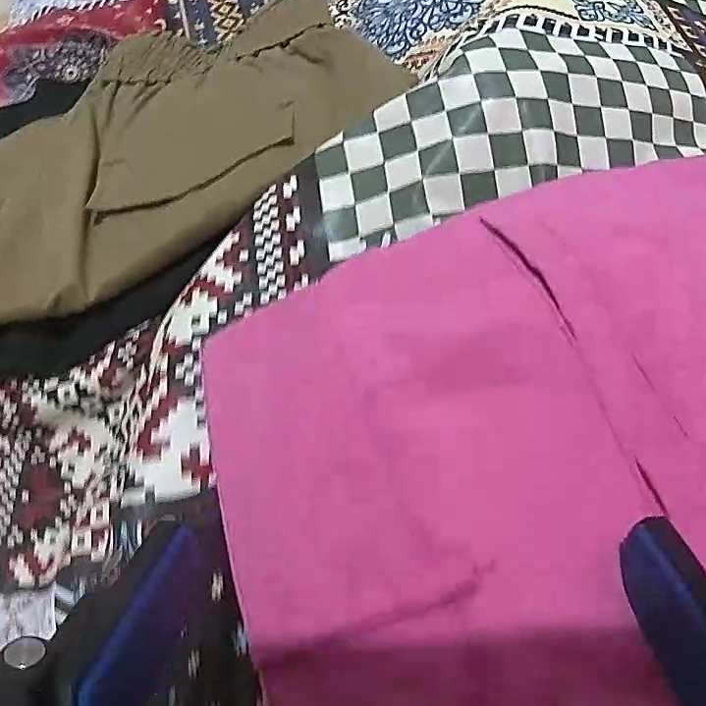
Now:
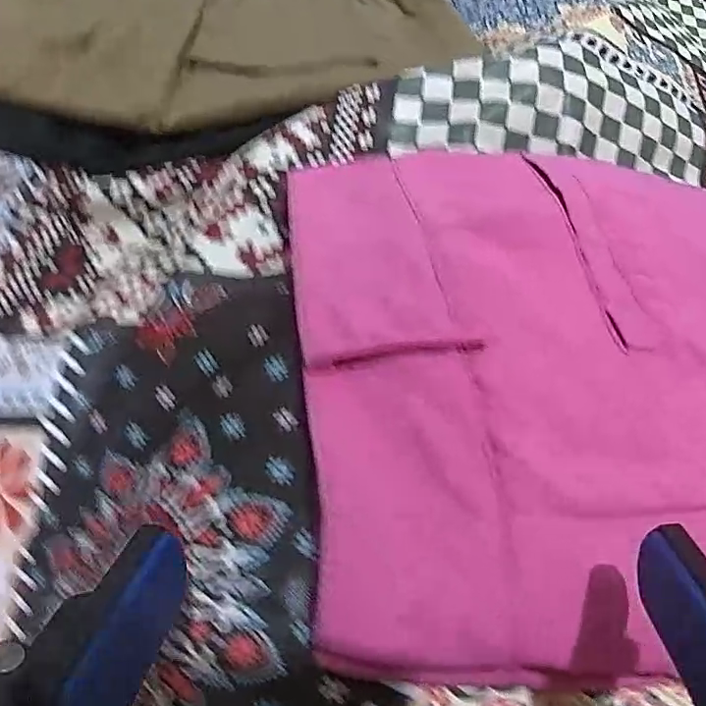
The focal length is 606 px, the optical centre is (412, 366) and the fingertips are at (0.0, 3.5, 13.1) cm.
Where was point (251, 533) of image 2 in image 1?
out of view
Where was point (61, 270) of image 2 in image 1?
[36, 499]
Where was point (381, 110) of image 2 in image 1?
[307, 205]
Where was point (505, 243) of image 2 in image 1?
[475, 385]
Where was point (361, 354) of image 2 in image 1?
[315, 644]
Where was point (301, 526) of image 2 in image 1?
out of view
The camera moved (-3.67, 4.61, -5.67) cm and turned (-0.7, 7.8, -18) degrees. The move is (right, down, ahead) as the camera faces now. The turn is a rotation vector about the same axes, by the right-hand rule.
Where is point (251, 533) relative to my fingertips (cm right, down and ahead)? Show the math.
Match in image 1: out of view, so can't triangulate
Depth by eye ≈ 15.2 cm
Right of the camera ≈ -4.3 cm
Down from the camera ≈ 4.4 cm
From the fingertips = (right, down, depth) − fingertips = (-4.3, 4.4, 15.2) − (0.0, 3.5, 13.1) = (-4.3, 0.9, 2.1) cm
Between the fingers? no
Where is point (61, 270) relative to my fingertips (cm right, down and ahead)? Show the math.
Match in image 1: (36, 499)
Lens distortion: too large to triangulate
Depth by eye ≈ 26.8 cm
Right of the camera ≈ -17.9 cm
Down from the camera ≈ -4.9 cm
From the fingertips = (right, down, depth) − fingertips = (-17.9, -4.9, 26.8) − (0.0, 3.5, 13.1) = (-17.9, -8.4, 13.7) cm
Between the fingers? no
